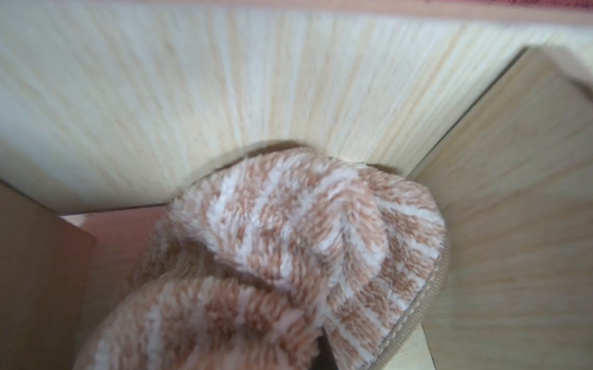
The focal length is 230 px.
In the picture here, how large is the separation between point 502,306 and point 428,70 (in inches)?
3.18

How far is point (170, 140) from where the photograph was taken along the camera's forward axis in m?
0.081

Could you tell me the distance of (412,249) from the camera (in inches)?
3.60

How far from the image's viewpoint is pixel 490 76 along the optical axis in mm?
80

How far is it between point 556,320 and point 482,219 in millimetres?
33

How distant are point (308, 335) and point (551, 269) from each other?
73 millimetres

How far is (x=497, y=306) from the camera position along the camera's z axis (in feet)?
0.273

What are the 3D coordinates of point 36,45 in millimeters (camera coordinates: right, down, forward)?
(-59, -29, 52)

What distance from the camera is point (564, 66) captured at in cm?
6.4

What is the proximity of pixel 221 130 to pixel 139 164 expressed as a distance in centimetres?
3.6

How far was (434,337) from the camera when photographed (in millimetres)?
119

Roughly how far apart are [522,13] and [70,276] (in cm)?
19.5

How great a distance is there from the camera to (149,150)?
0.084 meters

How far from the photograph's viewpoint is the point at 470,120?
0.296ft

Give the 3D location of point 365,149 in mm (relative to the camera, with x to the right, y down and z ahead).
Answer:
(32, -15, 105)

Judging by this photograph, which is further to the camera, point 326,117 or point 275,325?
point 326,117

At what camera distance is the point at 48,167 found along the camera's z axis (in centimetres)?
8.3

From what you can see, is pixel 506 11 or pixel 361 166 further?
pixel 361 166

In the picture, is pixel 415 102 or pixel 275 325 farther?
pixel 415 102

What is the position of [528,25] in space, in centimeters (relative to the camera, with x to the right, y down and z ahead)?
(6.9, -4.4, 6.8)

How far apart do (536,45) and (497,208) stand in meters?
0.050
